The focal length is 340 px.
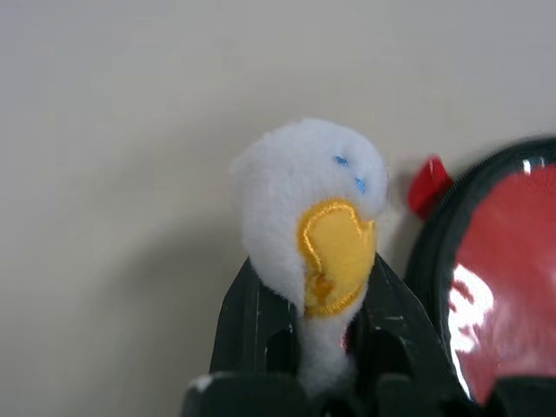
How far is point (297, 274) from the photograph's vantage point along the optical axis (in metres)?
0.064

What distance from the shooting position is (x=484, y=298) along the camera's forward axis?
12.9cm

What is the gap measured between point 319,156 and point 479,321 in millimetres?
98

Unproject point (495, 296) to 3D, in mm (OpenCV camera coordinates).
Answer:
(83, 32, 129)

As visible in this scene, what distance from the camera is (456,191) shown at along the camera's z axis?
0.481 ft

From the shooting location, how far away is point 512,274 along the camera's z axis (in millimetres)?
131

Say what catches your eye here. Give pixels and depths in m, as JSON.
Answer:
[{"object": "small white plush charm", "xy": [303, 183], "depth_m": 0.066}]

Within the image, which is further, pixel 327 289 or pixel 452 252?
pixel 452 252

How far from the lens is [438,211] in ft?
0.475

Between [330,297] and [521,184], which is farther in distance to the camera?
[521,184]

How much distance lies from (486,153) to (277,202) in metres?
0.147

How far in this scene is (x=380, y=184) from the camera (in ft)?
0.268

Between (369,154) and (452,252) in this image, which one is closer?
(369,154)

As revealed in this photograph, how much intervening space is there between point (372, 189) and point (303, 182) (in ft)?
0.057

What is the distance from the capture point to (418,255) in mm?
139

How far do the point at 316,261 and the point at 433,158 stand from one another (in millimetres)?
114

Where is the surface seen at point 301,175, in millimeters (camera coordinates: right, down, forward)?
(5, -7, 66)

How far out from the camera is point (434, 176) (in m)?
0.150
